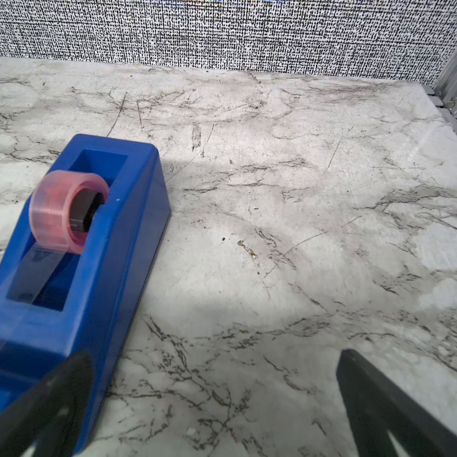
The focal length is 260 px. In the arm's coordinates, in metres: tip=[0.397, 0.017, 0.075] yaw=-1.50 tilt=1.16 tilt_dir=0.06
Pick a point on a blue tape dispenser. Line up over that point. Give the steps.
Blue tape dispenser: pixel (112, 200)
Going straight down, the gripper lands at: (216, 396)
Offset right in the image ≈ -0.057 m
Offset up in the image ≈ 0.073 m
Image right, in the arm's axes = (cos(yaw), sin(yaw)) = (cos(-1.50), sin(-1.50)) = (0.071, -0.997)
Image up, in the arm's axes = (-sin(yaw), cos(yaw)) = (0.997, 0.071)
Move = offset right × image right + offset up × image up = -0.057 × (0.071, -0.997) + 0.073 × (0.997, 0.071) = (0.069, 0.062) m
New position = tip + move = (0.397, 0.017) + (0.069, 0.062) = (0.466, 0.079) m
Distance to move = √(0.069² + 0.062²) = 0.093 m
Lined up before moving (within 0.02 m)? 0.093 ≥ 0.02, so no
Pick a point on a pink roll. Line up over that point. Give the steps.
Pink roll: pixel (56, 191)
Going straight down, the gripper lands at: (216, 396)
Offset right in the image ≈ -0.081 m
Offset up in the image ≈ 0.069 m
Image right, in the arm's axes = (cos(yaw), sin(yaw)) = (cos(-1.50), sin(-1.50)) = (0.071, -0.997)
Image up, in the arm's axes = (-sin(yaw), cos(yaw)) = (0.997, 0.071)
Move = offset right × image right + offset up × image up = -0.081 × (0.071, -0.997) + 0.069 × (0.997, 0.071) = (0.063, 0.086) m
New position = tip + move = (0.397, 0.017) + (0.063, 0.086) = (0.460, 0.103) m
Distance to move = √(0.063² + 0.086²) = 0.107 m
Lined up before moving (within 0.02 m)? 0.107 ≥ 0.02, so no
